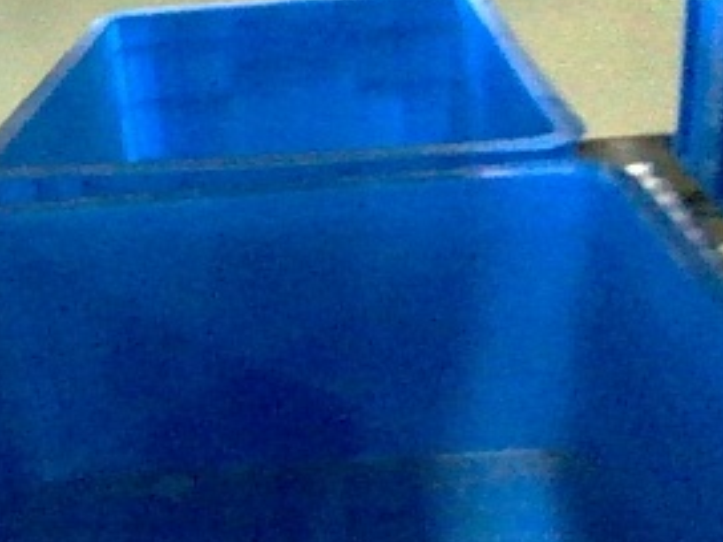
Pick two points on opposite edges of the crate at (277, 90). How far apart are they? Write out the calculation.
True size ≈ 32.2 cm
Edge pixels: (15, 113), (537, 69)
Apparent size = sqrt((537 - 15)^2 + (113 - 69)^2) = 524 px
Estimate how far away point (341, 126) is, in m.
0.936
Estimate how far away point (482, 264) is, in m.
0.519
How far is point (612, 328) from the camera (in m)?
0.474
